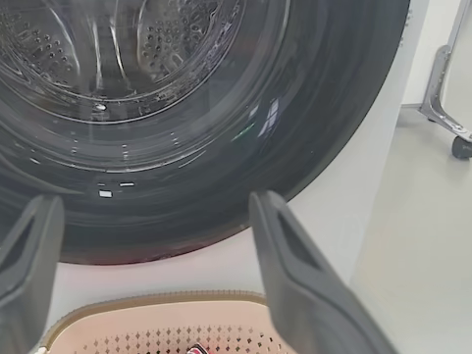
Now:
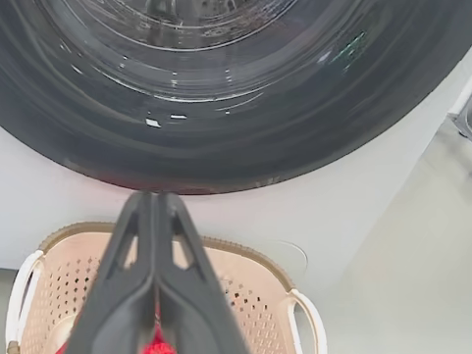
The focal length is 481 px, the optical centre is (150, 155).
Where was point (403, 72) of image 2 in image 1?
[340, 91]
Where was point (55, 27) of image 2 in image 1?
[7, 130]
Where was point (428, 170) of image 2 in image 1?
[407, 163]
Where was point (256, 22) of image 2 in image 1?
[194, 78]
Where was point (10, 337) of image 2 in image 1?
out of view
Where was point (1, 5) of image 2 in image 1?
out of view
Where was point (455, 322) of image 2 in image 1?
out of view
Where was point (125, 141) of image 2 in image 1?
[99, 220]
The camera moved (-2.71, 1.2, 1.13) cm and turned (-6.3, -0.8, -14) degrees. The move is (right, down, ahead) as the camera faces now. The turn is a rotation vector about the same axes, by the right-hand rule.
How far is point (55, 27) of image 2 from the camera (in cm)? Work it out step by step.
In image 1: (7, 130)
Lens distortion: small
Corrected for the turn = (7, 130) rotated by (6.3, 0.8, 14) degrees = (29, 44)
Shift in x = 29 - 55 = -26 px
Pixels from centre = 29 - 150 = -121 px
Depth = (focal length * move right - pixels from centre * move ahead) / shift = (481 * (-2.71) - (-121) * 1.13) / (-26) = (-1303.51 - (-136.73)) / (-26) = -1166.78 / (-26) = 44.9 cm
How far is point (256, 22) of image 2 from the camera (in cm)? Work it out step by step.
In image 1: (194, 78)
Lens distortion: small
Corrected for the turn = (194, 78) rotated by (6.3, 0.8, 14) degrees = (226, 37)
Shift in x = 226 - 256 = -30 px
Pixels from centre = 226 - 150 = 76 px
Depth = (focal length * move right - pixels from centre * move ahead) / shift = (481 * (-2.71) - 76 * 1.13) / (-30) = (-1303.51 - 85.88) / (-30) = -1389.39 / (-30) = 46.3 cm
